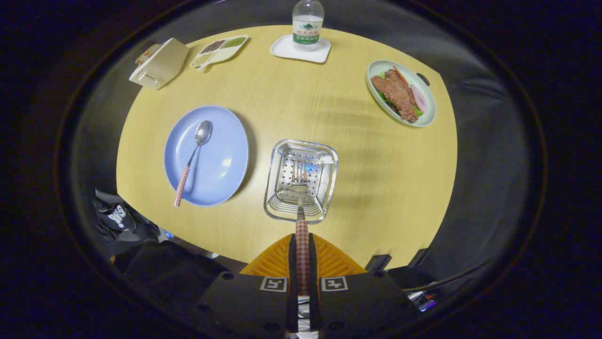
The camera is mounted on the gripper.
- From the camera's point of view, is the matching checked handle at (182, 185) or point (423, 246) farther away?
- Point (423, 246).
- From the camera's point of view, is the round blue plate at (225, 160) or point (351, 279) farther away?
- The round blue plate at (225, 160).
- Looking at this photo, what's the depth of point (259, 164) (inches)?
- ~11 inches.
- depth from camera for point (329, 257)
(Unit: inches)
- ~4 inches.
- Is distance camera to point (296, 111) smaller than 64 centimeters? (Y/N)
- Y.
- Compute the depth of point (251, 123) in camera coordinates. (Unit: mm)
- ~272 millimeters.
